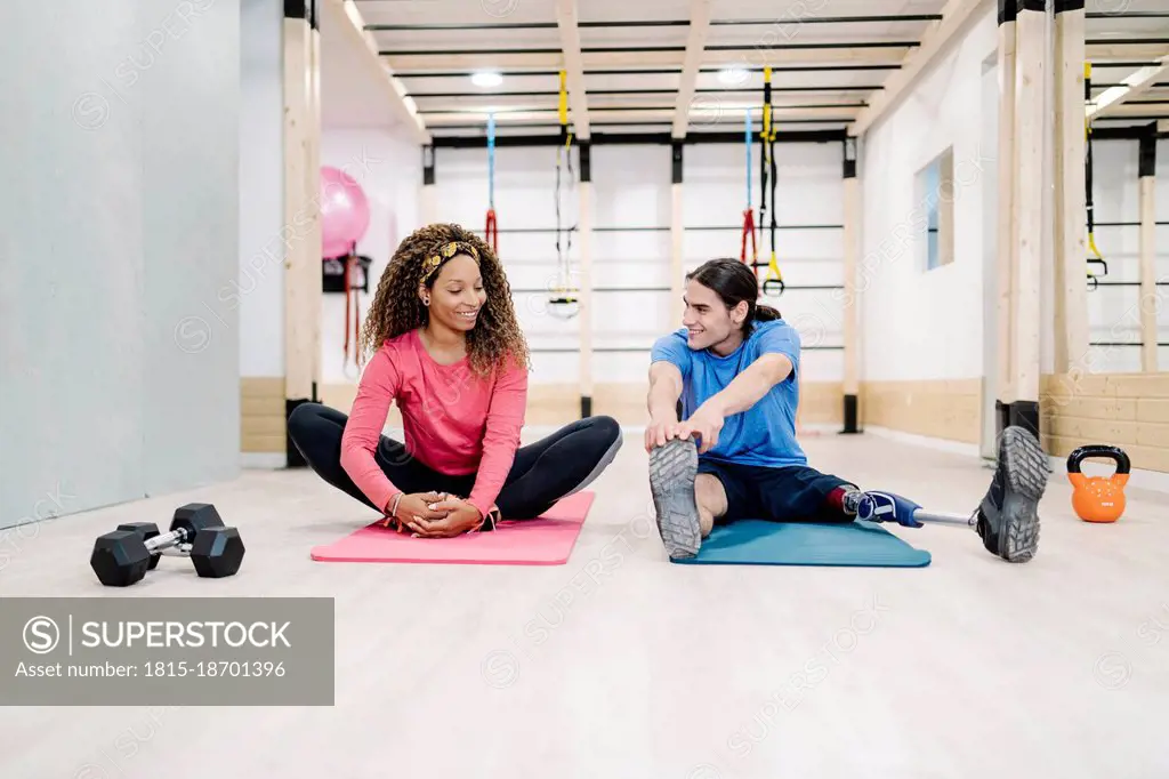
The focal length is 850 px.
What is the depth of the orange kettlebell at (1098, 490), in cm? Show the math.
Edges: (1098, 444), (1098, 523)
Physical span: about 22.8 cm
Span in the image = 523 - 444 = 79 px
Distance from the camera = focal length * physical span / span in the image = 850 * 22.8 / 79 = 245.3 cm
